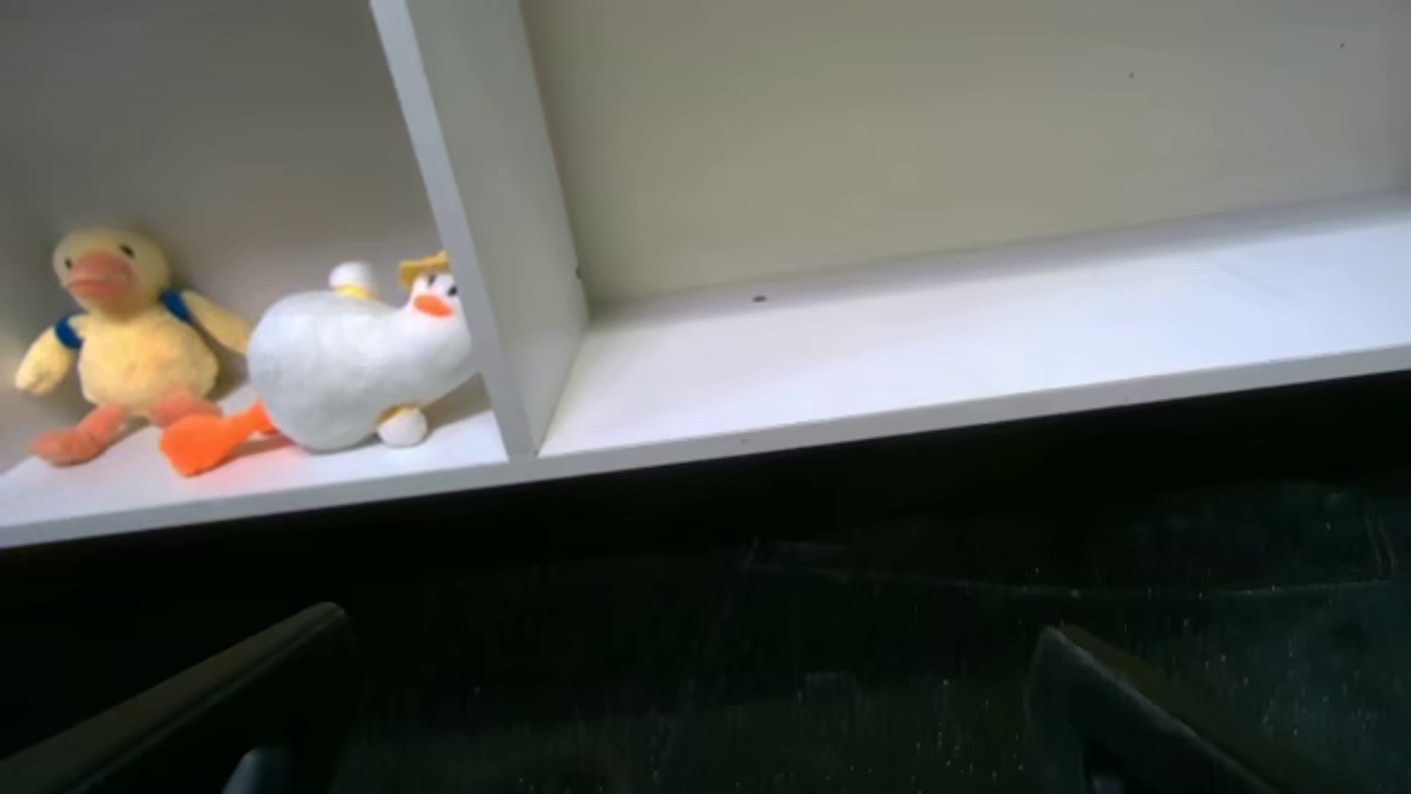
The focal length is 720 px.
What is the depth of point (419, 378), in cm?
33.6
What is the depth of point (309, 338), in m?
0.325
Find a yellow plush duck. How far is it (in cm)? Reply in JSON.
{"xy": [135, 342], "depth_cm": 39.8}
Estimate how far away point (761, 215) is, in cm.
46.9
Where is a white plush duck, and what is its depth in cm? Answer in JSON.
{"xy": [356, 360], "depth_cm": 32.7}
